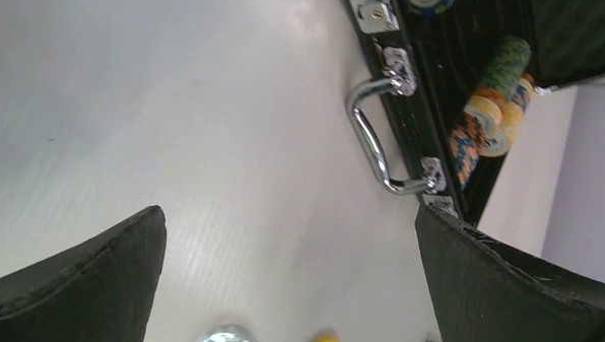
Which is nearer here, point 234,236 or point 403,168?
point 234,236

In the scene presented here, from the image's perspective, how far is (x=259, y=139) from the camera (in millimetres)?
234

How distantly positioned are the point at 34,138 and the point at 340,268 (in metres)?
0.216

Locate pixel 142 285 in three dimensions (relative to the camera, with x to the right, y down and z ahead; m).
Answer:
(-0.046, 0.033, 0.124)

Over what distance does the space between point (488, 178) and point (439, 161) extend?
0.430ft

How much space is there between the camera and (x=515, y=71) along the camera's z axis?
0.406m

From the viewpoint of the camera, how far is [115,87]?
0.561 feet

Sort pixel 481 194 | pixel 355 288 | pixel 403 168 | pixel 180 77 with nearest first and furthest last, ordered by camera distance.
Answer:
pixel 180 77
pixel 355 288
pixel 403 168
pixel 481 194

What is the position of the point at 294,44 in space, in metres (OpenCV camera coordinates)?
(-0.004, -0.072, 0.245)

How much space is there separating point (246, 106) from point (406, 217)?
0.208m

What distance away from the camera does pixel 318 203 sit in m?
0.281

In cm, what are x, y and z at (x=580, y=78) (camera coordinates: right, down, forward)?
(30.4, -10.2, 47.7)

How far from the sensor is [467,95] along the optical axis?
384mm

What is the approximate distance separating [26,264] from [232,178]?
9.8cm

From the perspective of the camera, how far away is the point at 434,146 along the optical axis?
0.316 m

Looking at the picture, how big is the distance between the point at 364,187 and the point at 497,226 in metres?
0.344

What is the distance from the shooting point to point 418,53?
27.0 cm

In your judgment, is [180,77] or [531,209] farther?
[531,209]

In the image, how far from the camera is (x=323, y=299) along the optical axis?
0.986 ft

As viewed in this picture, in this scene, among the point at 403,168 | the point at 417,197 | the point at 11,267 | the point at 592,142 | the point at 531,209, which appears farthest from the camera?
the point at 592,142

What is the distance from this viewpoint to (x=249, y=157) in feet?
0.757

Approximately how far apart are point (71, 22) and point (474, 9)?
35.8 centimetres

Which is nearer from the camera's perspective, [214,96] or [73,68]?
[73,68]
